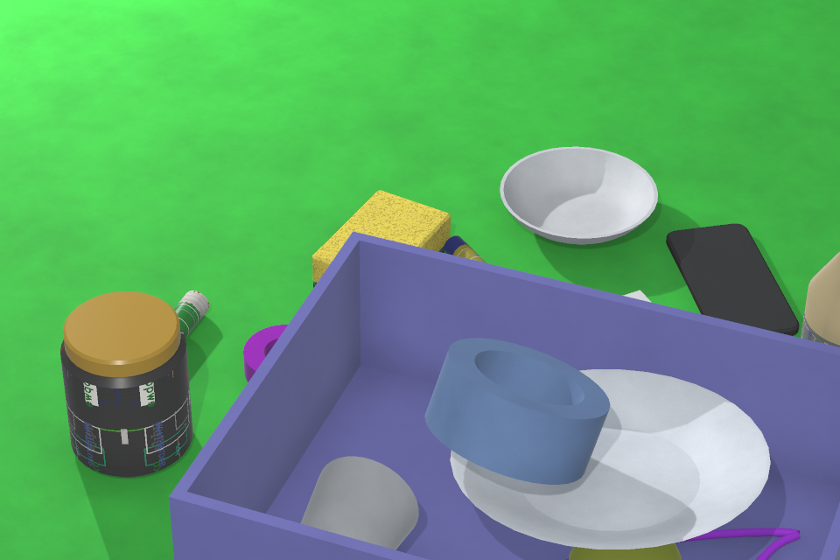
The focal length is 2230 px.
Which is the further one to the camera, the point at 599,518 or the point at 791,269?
the point at 791,269

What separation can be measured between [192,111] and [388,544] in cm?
60.9

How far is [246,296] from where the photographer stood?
68.78 inches

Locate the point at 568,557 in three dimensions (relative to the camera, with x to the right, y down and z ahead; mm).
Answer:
(101, 189, 1517)

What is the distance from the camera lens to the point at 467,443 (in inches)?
55.77

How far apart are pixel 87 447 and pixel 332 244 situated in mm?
284

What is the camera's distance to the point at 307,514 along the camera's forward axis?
4.822 feet

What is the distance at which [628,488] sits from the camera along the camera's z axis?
57.45 inches

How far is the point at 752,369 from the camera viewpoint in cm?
154.1

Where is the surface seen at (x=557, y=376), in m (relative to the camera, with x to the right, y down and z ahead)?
(0.092, 0.064, 1.484)

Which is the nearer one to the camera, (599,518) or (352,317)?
(599,518)

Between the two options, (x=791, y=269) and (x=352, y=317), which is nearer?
(x=352, y=317)

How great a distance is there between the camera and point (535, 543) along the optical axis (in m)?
1.527

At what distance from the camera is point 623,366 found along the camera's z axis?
158.2 centimetres

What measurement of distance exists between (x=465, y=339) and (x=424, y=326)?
0.506 feet

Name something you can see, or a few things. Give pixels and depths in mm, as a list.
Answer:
- jar (126, 384): 1524 mm
- phone (731, 277): 1756 mm

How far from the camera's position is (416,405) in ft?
5.382

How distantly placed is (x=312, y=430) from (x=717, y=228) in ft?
1.332
